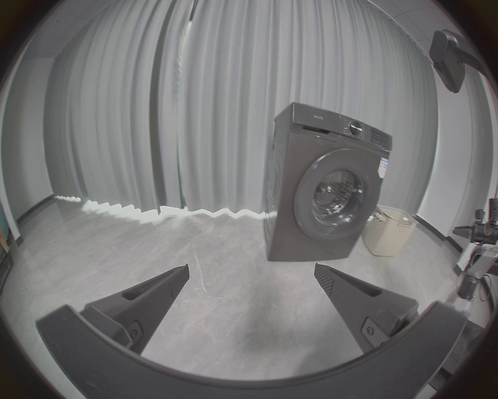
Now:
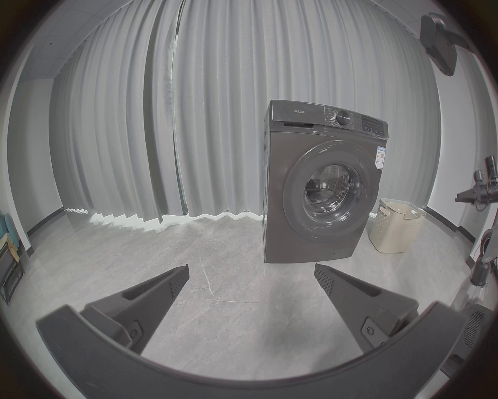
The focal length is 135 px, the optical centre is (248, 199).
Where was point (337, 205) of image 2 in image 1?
[340, 208]
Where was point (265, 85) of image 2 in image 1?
[277, 85]
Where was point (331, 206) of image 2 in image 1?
[335, 208]
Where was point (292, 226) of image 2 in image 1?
[299, 226]
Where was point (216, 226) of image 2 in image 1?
[216, 222]
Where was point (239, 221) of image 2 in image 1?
[238, 219]
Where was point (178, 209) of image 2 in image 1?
[177, 201]
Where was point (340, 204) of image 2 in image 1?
[343, 208]
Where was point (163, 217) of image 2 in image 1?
[161, 208]
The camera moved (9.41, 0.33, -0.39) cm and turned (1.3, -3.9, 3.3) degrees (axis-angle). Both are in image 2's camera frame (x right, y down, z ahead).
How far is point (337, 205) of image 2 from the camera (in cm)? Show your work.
Match in image 1: (340, 208)
Lens distortion: too large to triangulate
Depth by eye ≈ 66.2 cm
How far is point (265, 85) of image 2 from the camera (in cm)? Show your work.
Match in image 1: (277, 85)
Lens distortion: too large to triangulate
Depth by eye ≈ 80.3 cm
